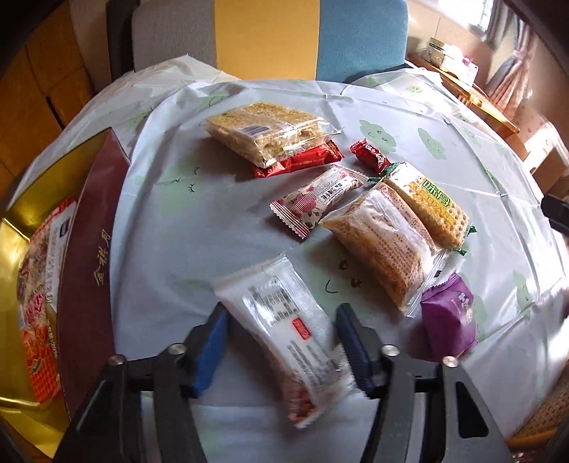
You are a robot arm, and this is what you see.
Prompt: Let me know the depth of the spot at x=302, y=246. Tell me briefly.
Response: The camera sees the spot at x=302, y=246 at a depth of 14 centimeters.

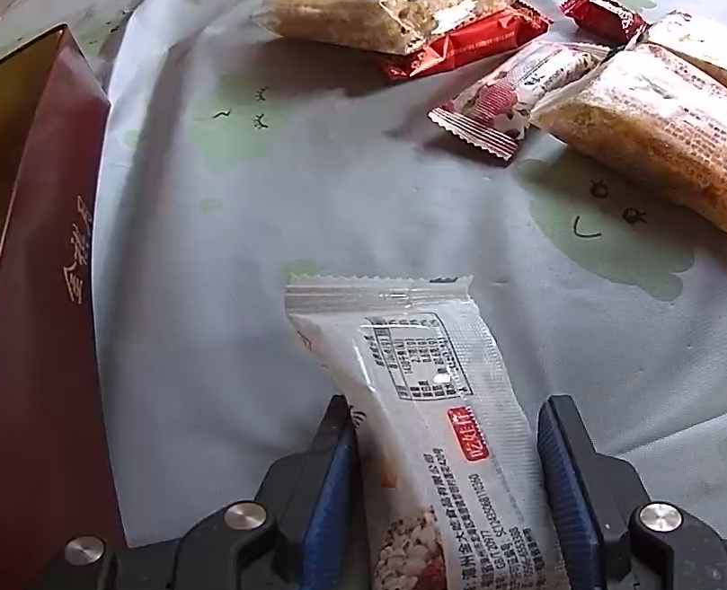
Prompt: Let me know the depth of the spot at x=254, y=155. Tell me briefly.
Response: The camera sees the spot at x=254, y=155 at a depth of 20 centimeters.

